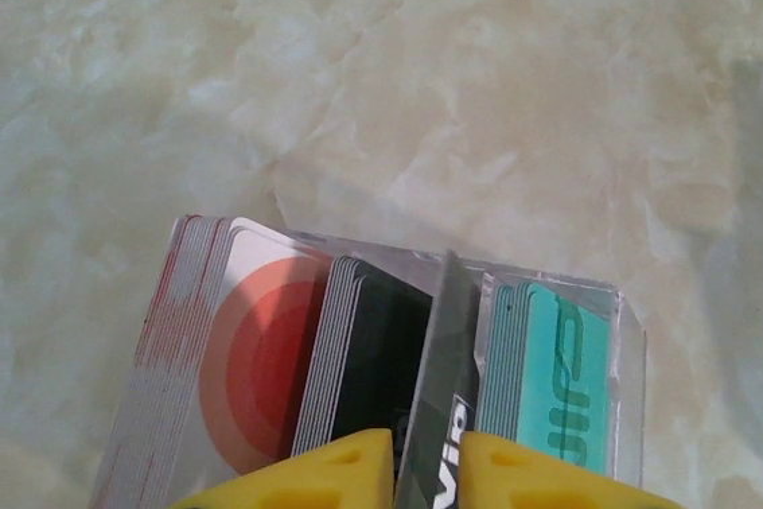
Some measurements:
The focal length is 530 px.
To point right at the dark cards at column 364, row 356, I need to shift 1.4 cm left and 0.1 cm up.
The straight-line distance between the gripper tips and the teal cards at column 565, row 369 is 5.5 cm.
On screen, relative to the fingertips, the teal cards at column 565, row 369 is higher.
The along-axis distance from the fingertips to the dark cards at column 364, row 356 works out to 2.9 cm.
